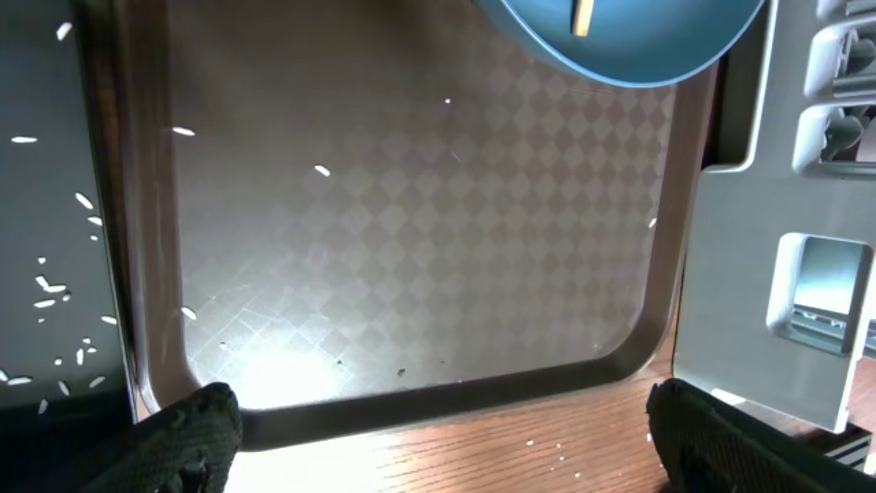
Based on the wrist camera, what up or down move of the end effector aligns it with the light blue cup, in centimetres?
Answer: Approximately 6.8 centimeters up.
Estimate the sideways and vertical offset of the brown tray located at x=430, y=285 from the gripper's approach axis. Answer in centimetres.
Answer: You'd move 0.5 centimeters left and 4.7 centimeters down.
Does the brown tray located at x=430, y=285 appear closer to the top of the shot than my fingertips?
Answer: Yes.
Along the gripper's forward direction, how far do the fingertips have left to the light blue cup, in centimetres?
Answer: About 18.6 centimeters, forward only.
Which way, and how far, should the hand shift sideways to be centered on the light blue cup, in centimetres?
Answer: My estimate is 11.3 centimeters right.
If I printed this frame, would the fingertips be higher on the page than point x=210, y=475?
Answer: Yes.
